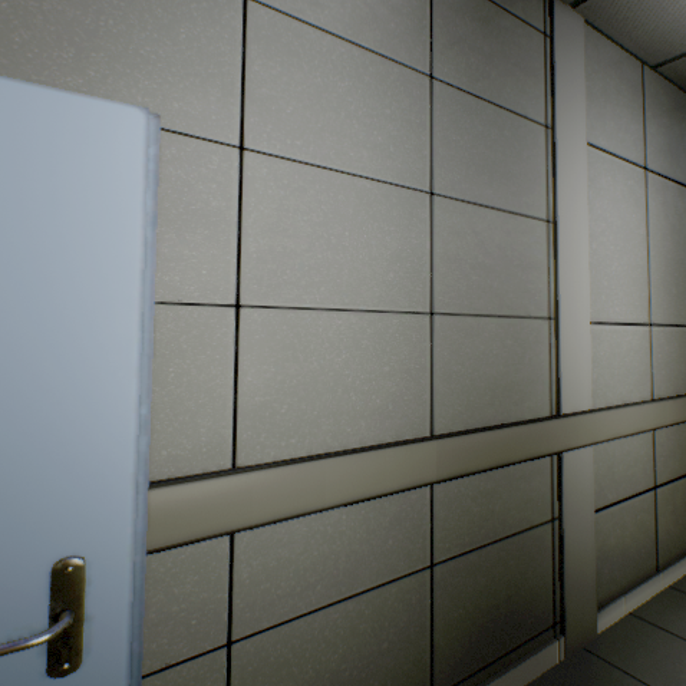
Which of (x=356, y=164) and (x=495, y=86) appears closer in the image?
(x=356, y=164)

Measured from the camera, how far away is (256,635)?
1.45 m

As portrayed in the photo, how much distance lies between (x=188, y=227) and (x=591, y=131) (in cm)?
240

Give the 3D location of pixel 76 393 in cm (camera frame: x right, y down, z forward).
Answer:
(-56, 10, 96)

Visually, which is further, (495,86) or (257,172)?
(495,86)

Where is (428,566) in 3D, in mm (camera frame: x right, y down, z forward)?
(326, 848, 1858)

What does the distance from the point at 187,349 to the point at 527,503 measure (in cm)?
174

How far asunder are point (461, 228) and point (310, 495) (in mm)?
1219

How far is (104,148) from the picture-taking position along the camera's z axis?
37.7 inches

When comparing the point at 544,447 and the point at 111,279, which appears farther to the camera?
the point at 544,447

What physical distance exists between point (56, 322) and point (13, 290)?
0.10 metres

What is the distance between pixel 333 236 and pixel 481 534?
1.41 meters

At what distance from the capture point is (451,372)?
1909mm

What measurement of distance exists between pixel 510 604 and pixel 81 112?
2.41 metres

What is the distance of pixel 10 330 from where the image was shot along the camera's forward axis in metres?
0.90

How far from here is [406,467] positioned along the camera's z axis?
5.65 ft

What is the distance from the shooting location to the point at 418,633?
6.02ft

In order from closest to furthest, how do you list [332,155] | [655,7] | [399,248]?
[332,155] < [399,248] < [655,7]

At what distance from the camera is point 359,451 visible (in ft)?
5.24

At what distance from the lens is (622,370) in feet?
8.95

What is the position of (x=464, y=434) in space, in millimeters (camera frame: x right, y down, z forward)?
(485, 357, 1894)

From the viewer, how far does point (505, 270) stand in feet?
6.89

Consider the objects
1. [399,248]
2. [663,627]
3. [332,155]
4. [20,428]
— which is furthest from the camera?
[663,627]
